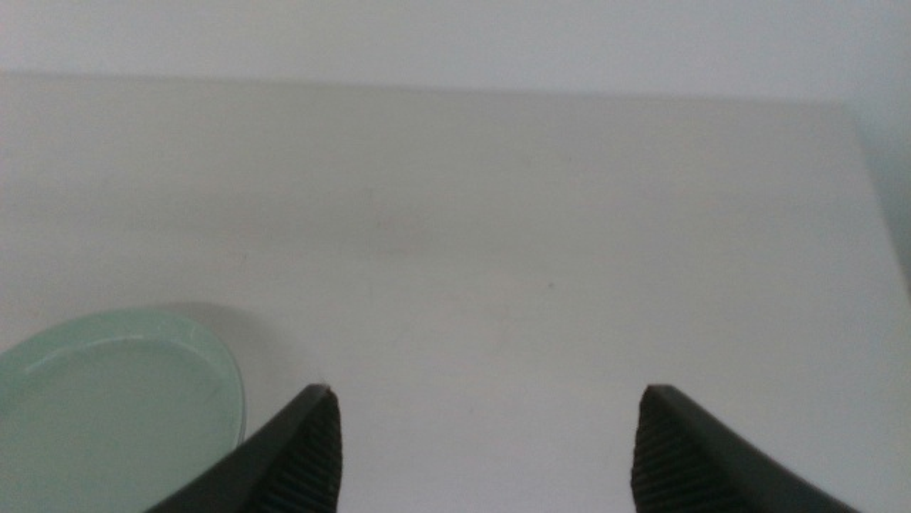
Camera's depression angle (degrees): 49 deg
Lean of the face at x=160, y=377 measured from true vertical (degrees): 88 deg
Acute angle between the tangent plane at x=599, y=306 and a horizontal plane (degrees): 0 deg
